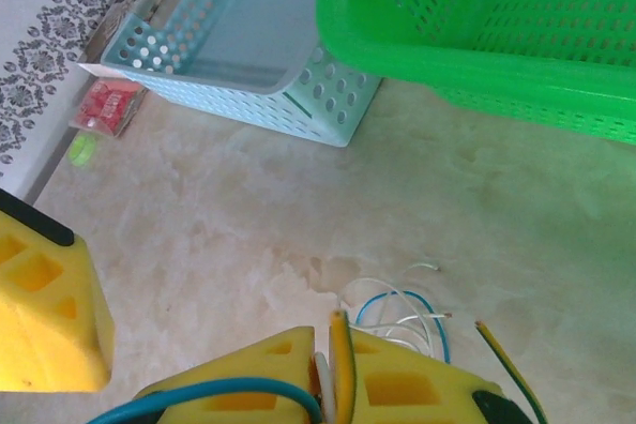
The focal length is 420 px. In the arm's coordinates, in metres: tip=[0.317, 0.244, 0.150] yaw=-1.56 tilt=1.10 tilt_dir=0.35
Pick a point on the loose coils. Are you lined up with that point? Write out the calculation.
Loose coils: at (402, 313)
Going straight down, the gripper lands at: (489, 394)
Offset right in the image: about -0.038 m
Offset up in the image: about 0.043 m
Image right, in the arm's axes = (cos(yaw), sin(yaw)) = (cos(-1.56), sin(-1.56)) = (0.011, -1.000)
Image up, in the arm's axes = (-sin(yaw), cos(yaw)) = (1.000, 0.011)
Move = offset right * image right + offset up * image up = -0.038 * (0.011, -1.000) + 0.043 * (1.000, 0.011) = (0.043, 0.038) m
Target = tip + move = (0.317, 0.244) + (0.043, 0.038) = (0.360, 0.282) m
Distance to move = sqrt(0.043^2 + 0.038^2) = 0.057 m
Lined up (within 0.02 m)? 0.057 >= 0.02, so no
